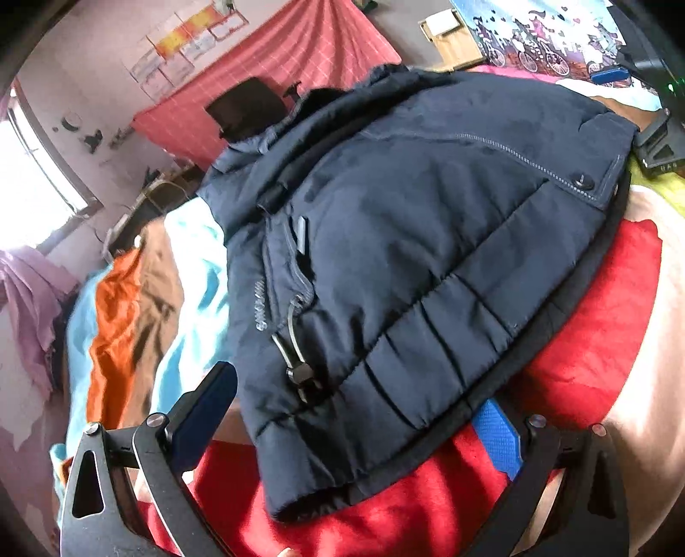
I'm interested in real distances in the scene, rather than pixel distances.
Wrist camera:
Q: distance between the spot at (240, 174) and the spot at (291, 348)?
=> 34.3 centimetres.
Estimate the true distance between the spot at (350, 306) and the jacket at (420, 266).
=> 3.5 centimetres.
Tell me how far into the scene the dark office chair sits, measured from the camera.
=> 136.3 centimetres.
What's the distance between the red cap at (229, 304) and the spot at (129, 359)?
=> Not in the image.
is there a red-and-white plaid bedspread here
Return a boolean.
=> False
